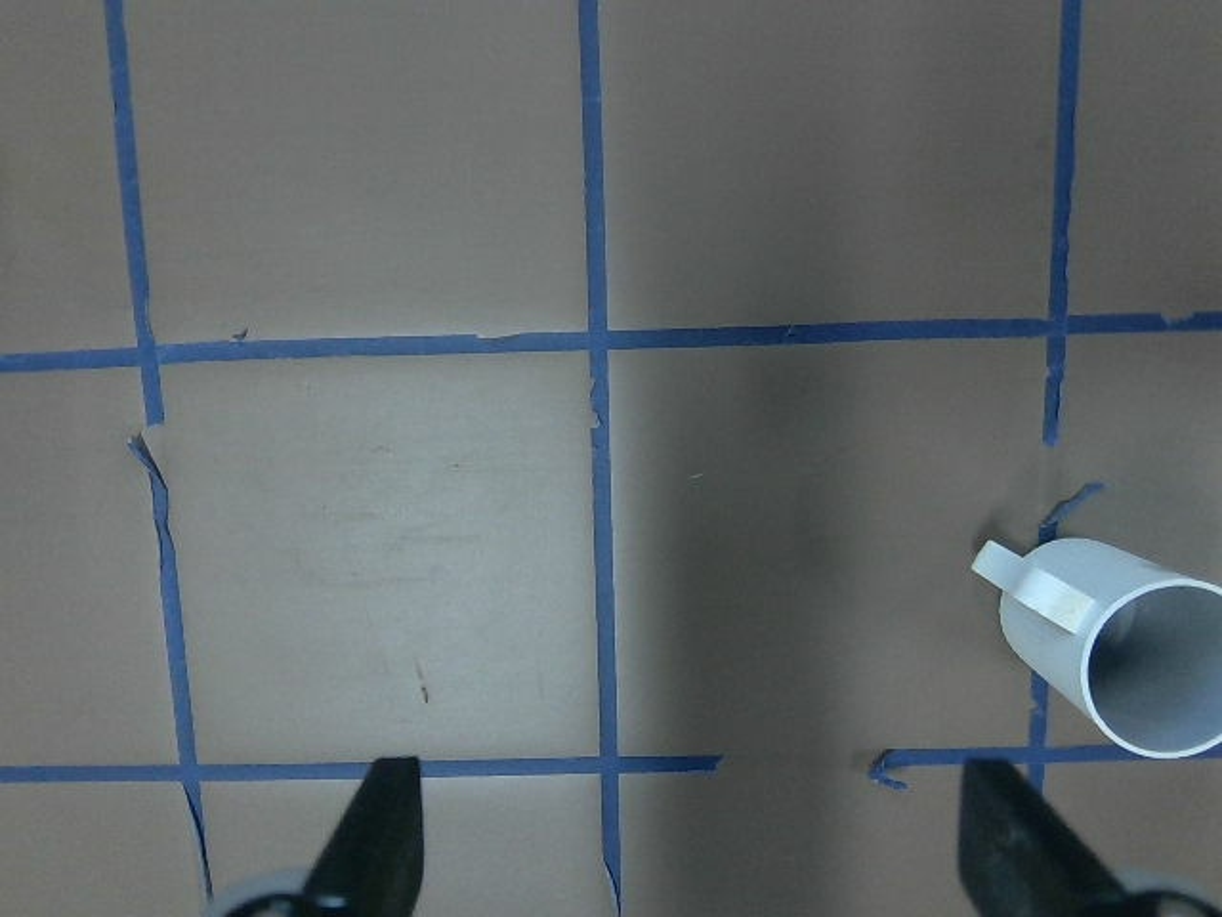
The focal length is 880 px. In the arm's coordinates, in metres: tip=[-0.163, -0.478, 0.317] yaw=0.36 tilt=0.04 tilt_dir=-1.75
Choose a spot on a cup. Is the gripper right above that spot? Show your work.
Cup: pixel (1159, 640)
Spot straight below the gripper: (650, 487)
Error right in the image ≈ 0.262 m
Error up in the image ≈ -0.077 m
Image right, in the arm's axes = (cos(yaw), sin(yaw)) = (cos(0.36), sin(0.36)) = (0.936, 0.352)
Image up, in the arm's axes = (-sin(yaw), cos(yaw)) = (-0.352, 0.936)
Move = error right × image right + error up × image up = 0.262 × (0.936, 0.352) + (-0.077) × (-0.352, 0.936) = (0.272, 0.020) m
Target = tip + move = (-0.163, -0.478) + (0.272, 0.020) = (0.109, -0.458) m
Distance to move = √(0.272² + 0.020²) = 0.273 m
Lined up (within 0.02 m)? 0.273 ≥ 0.02, so no
